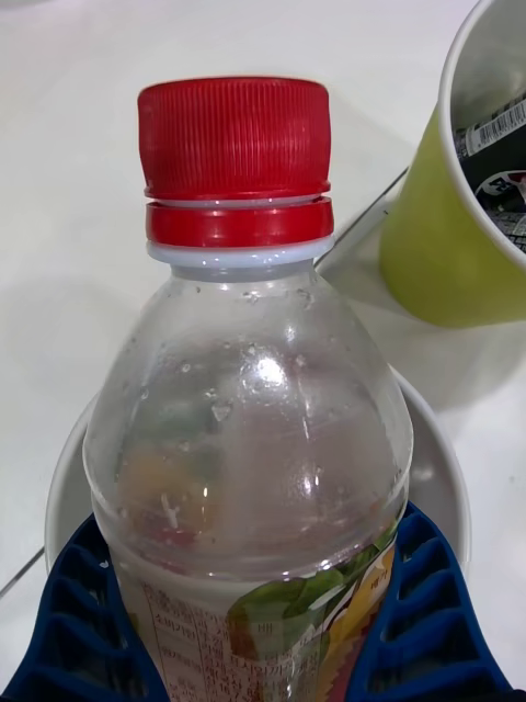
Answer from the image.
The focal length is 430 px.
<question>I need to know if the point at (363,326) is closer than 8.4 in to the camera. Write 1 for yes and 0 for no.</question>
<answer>0</answer>
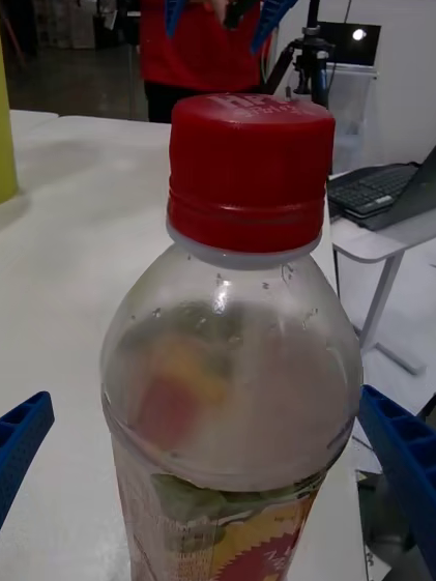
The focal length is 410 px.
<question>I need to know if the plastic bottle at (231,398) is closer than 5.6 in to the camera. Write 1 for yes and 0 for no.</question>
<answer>1</answer>
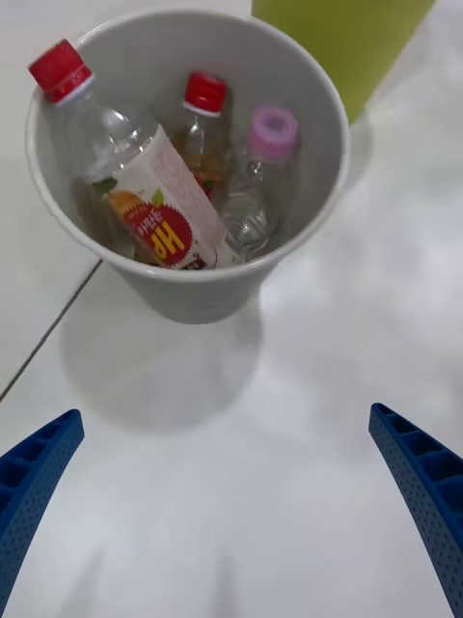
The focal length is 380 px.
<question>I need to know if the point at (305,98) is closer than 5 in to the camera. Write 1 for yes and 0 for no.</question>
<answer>0</answer>
